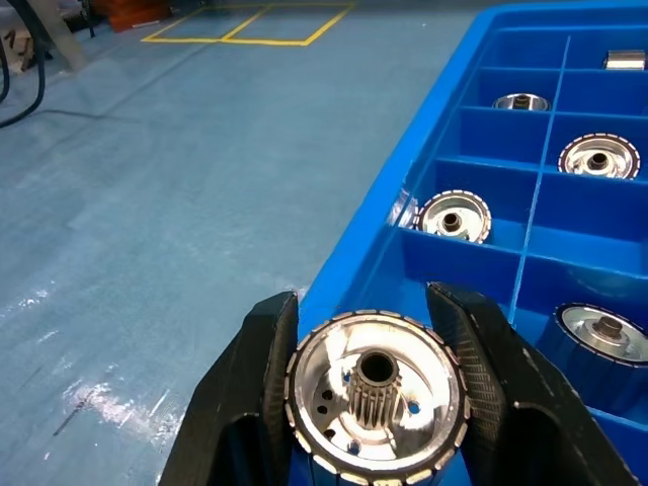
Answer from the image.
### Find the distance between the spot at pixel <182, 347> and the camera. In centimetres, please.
21.0 centimetres

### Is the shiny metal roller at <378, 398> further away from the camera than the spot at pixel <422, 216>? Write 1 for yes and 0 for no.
0

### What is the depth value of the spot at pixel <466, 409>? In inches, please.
3.0 inches

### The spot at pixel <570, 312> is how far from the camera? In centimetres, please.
15.1 centimetres

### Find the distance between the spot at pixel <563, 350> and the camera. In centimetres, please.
14.7 centimetres

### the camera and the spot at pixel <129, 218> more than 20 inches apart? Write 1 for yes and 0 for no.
0

